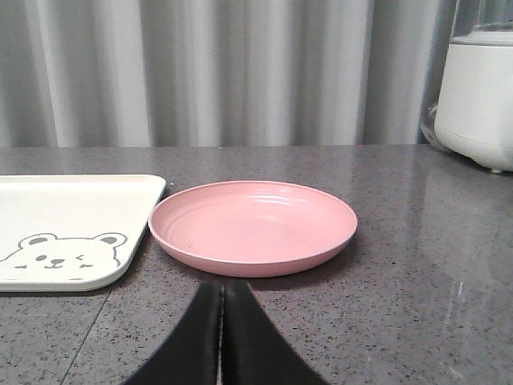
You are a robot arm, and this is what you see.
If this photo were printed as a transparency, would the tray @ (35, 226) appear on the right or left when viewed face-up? Left
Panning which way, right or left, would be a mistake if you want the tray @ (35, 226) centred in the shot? Right
